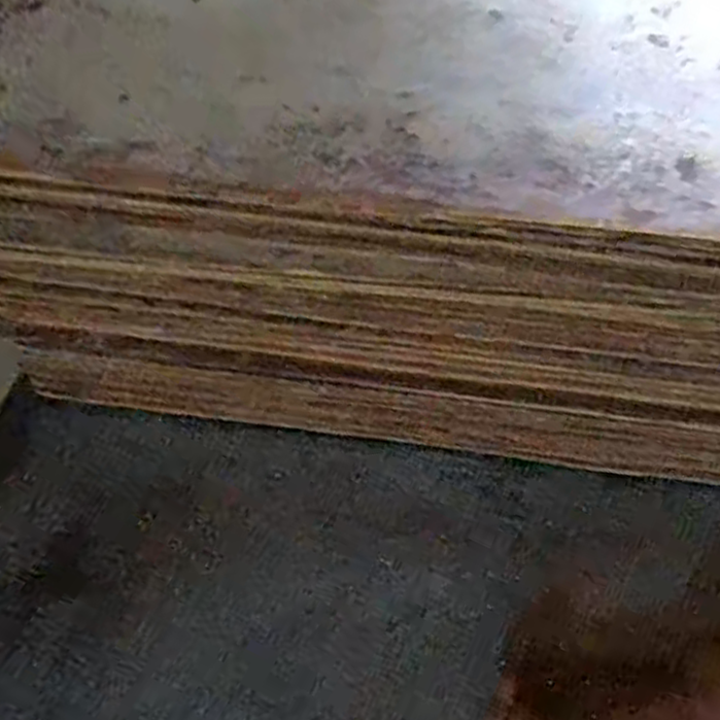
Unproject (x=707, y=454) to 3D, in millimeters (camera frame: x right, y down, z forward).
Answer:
(236, 64, 498)

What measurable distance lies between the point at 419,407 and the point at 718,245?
0.778ft

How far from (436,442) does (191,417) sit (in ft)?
0.612

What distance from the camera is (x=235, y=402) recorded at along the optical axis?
1.948ft

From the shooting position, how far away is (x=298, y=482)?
576 mm

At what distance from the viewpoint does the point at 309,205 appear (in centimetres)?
43.9

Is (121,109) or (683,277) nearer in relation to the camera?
(683,277)

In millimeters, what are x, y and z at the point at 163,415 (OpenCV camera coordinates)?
(-147, 44, 611)

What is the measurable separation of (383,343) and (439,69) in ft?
0.547

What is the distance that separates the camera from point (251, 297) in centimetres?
51.2

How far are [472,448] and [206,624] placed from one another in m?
0.225

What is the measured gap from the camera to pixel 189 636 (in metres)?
0.534

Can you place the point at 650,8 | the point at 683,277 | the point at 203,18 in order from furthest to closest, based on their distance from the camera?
the point at 203,18
the point at 650,8
the point at 683,277

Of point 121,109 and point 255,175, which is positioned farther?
point 121,109

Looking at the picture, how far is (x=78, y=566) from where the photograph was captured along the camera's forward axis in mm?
561

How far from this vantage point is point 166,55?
526mm

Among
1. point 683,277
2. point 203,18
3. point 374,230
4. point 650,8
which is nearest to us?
point 683,277

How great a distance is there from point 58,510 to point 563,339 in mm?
381

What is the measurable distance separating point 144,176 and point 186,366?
153 millimetres

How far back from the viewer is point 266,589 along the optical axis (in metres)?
0.546

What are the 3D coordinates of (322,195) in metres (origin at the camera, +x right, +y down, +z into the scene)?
(-0.018, -0.086, 0.432)

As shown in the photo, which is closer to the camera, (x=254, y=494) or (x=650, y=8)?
(x=650, y=8)

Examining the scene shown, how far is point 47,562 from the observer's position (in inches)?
22.13
